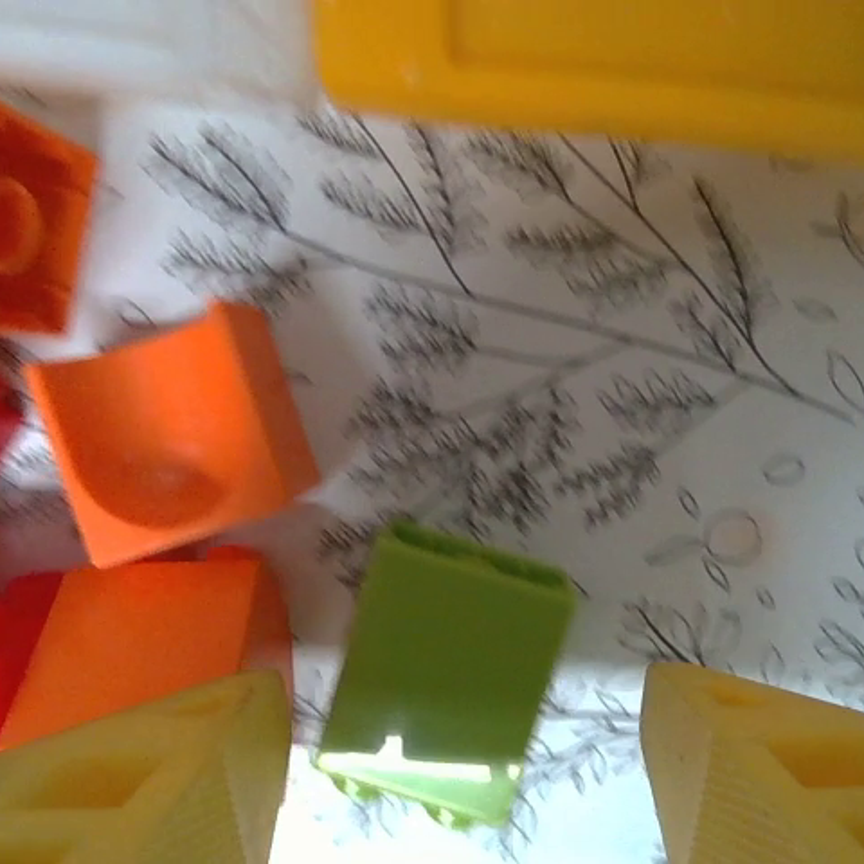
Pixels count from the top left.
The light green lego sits 105 mm from the camera.
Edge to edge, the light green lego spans 30 mm.
